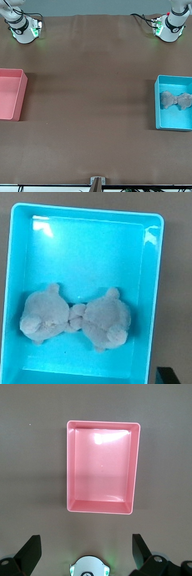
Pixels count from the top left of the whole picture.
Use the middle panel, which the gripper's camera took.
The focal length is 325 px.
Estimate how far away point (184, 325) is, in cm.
62.3
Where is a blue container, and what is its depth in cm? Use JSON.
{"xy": [14, 310], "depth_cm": 57.2}
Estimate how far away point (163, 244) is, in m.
0.61
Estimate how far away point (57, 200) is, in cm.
61.0
